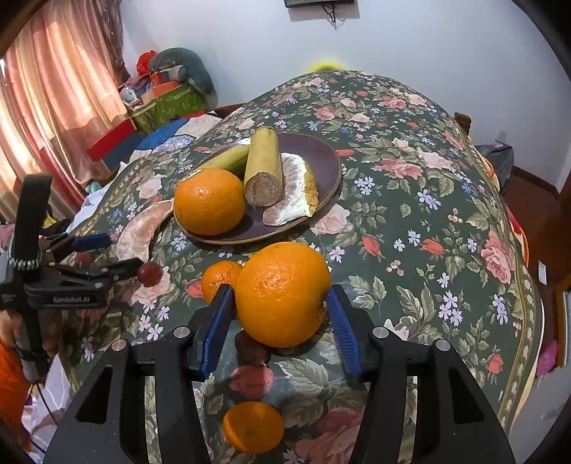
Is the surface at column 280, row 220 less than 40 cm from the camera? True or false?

True.

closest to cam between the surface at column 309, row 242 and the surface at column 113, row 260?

The surface at column 309, row 242.

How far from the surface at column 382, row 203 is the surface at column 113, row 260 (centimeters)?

Roughly 30.2 cm.

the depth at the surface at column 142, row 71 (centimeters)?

Roughly 123.9 cm.

